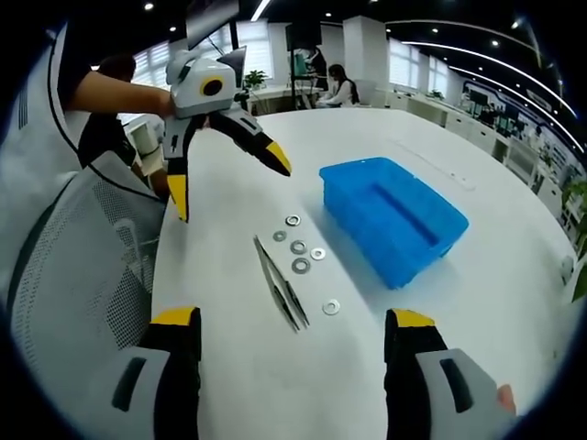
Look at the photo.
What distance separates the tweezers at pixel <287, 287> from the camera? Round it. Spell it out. Eighteen centimetres
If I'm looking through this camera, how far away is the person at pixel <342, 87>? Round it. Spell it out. One hundred eighty-three centimetres
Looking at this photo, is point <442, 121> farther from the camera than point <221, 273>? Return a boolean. True
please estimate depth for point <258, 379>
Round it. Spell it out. Twelve centimetres
